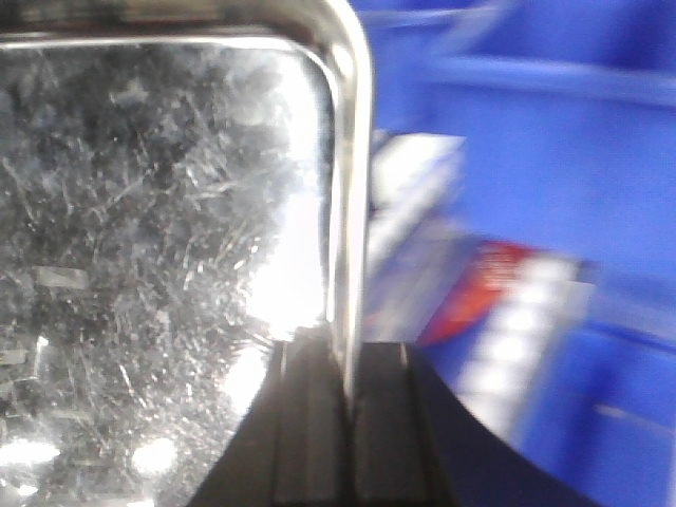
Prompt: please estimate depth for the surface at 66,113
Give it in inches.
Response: 6.3 in

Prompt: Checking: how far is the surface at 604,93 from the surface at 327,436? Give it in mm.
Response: 351 mm

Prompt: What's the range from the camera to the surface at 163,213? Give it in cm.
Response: 16.3 cm

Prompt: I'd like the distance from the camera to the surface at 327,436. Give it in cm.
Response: 8.6 cm

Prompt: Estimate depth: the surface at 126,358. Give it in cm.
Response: 16.5 cm

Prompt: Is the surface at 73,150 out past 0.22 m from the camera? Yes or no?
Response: no

